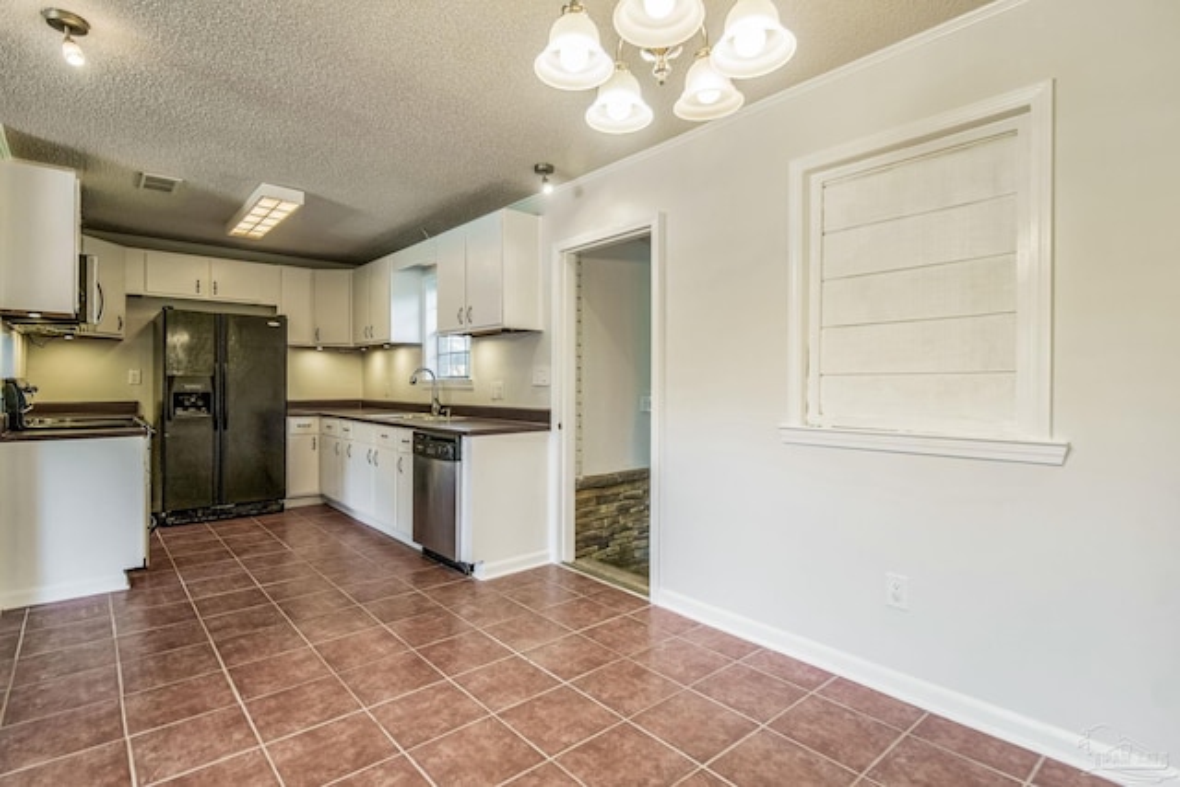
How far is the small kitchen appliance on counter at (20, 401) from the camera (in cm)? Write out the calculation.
Edges: (17, 379), (17, 430)
Physical size ≈ 28.7 cm
Size in the image = 430 - 379 = 51 px
Focal length ≈ 600 px
Distance from the camera = focal length · physical size / size in the image = 600 · 28.7 / 51 = 337.6 cm
